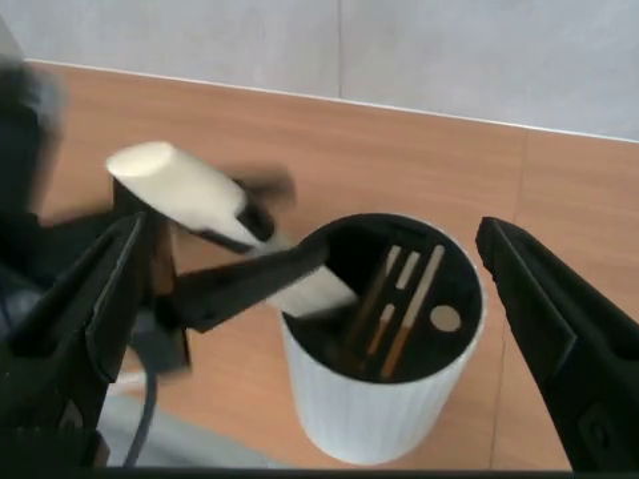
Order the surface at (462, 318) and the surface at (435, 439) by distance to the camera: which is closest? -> The surface at (462, 318)
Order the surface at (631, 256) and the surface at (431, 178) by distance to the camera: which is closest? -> The surface at (631, 256)
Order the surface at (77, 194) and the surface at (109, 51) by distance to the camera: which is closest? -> The surface at (77, 194)
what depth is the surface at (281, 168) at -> 72.6 centimeters
